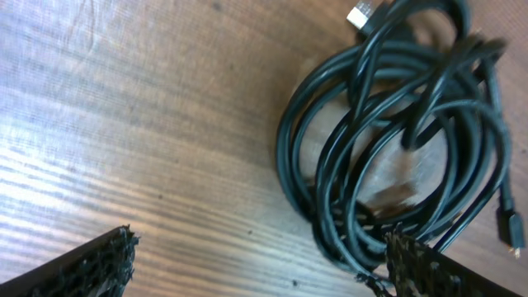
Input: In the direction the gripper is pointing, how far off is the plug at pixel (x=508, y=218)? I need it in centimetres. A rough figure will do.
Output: 5 cm
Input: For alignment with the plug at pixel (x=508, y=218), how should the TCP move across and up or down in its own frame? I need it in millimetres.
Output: 145 mm right, 33 mm down
